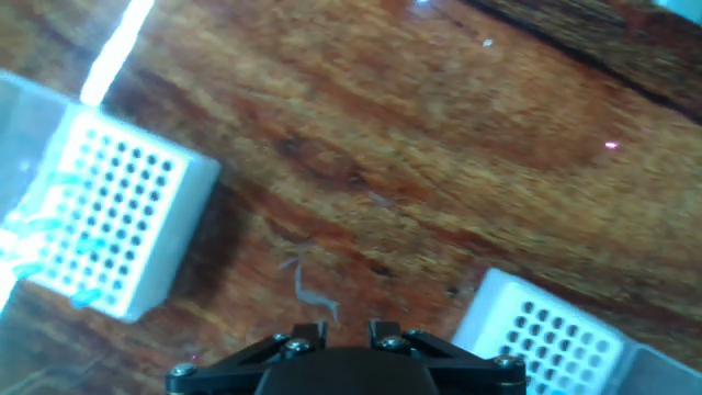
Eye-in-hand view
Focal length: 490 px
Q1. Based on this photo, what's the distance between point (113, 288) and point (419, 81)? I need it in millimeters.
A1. roughly 257 mm

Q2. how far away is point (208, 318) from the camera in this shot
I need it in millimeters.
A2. roughly 378 mm

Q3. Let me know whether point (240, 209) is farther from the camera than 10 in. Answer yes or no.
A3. yes

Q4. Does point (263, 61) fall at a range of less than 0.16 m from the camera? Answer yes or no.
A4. no

